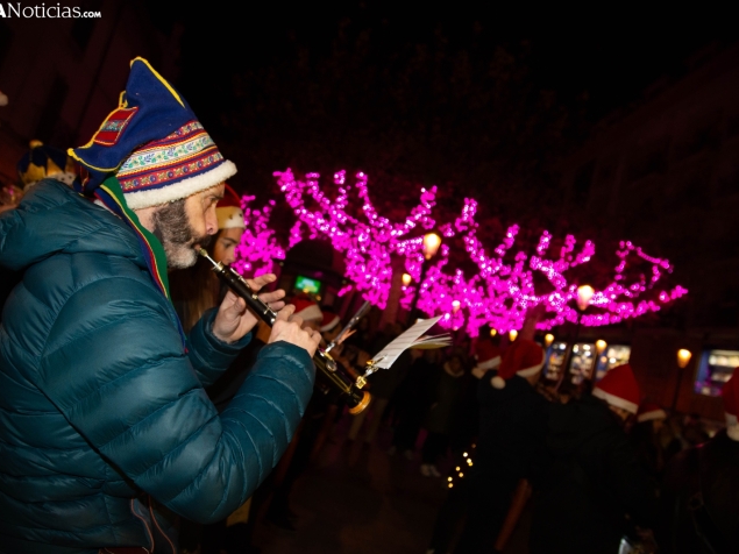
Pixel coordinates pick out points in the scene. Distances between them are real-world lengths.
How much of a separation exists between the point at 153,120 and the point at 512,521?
17.9ft

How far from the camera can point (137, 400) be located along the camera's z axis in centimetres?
132

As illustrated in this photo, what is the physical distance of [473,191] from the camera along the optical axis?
60.2 feet

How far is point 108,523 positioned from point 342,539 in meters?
4.33

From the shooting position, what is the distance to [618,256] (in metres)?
21.2

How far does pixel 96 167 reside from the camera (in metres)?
1.54

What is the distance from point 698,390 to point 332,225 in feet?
59.8

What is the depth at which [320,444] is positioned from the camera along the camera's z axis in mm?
7039

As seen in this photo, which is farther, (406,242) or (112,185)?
(406,242)

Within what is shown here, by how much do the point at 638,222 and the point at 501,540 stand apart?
2358 cm

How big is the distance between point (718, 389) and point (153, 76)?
27159mm

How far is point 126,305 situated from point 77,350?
6.3 inches

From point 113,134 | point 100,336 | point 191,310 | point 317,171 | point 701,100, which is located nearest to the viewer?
point 100,336

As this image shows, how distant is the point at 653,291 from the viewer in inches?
923

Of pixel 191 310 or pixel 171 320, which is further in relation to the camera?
pixel 191 310

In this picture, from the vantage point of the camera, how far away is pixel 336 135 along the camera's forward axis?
18434 mm

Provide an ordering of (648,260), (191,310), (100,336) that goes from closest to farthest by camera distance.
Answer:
(100,336) → (191,310) → (648,260)

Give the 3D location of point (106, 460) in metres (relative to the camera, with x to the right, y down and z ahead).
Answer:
(-0.74, 0.52, 1.51)

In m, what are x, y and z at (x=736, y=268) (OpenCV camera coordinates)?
(15.44, -0.37, 23.06)

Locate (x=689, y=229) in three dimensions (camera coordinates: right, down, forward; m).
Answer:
(14.47, -2.13, 24.71)

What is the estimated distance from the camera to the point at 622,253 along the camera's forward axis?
21.2 metres

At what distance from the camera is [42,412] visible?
4.83 feet

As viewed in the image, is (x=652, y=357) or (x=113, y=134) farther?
(x=652, y=357)
